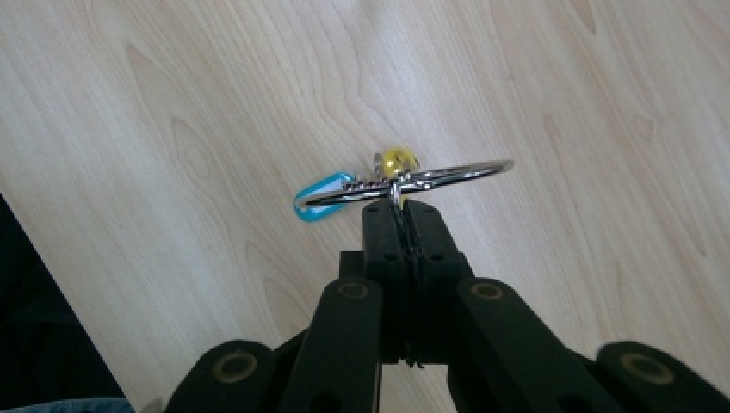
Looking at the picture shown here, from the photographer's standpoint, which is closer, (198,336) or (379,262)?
(379,262)

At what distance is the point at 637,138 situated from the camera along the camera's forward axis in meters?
0.258

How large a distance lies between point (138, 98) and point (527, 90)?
0.261 metres

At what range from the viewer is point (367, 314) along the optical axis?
0.065m

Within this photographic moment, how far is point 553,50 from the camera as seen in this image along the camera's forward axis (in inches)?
9.89

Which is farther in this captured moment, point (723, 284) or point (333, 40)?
point (723, 284)

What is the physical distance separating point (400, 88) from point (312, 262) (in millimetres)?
133

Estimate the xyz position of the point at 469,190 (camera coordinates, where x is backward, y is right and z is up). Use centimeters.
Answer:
(-25.9, 7.2, 1.1)

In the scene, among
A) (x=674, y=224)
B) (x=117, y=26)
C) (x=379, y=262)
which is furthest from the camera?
(x=674, y=224)

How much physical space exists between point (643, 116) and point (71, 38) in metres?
0.388

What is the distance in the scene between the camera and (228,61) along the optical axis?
24.7 cm

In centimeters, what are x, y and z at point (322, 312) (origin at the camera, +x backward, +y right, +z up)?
(-6.5, -0.7, -1.8)

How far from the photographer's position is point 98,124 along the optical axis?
0.813 feet

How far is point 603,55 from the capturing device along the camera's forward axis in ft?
0.828

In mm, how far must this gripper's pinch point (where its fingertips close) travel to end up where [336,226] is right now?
149

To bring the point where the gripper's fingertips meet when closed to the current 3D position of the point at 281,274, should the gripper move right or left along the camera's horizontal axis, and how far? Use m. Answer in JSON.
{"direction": "left", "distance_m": 0.066}

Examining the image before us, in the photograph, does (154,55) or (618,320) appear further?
(618,320)

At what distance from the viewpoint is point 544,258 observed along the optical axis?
0.867ft

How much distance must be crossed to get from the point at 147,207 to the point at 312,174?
0.375 ft

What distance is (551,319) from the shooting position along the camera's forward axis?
0.882 feet

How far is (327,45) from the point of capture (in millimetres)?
248

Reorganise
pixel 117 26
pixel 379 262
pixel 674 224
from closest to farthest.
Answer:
1. pixel 379 262
2. pixel 117 26
3. pixel 674 224

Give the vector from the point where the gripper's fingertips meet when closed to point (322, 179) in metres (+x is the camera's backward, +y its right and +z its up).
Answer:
(-0.142, -0.037, 0.024)

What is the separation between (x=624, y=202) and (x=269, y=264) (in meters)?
0.253

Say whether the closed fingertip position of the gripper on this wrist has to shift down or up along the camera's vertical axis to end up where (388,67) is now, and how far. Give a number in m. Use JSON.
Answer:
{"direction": "up", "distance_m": 0.099}

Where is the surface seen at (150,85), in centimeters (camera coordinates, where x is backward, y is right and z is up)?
(-24.6, -14.2, 8.0)

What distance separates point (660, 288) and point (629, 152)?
10.2cm
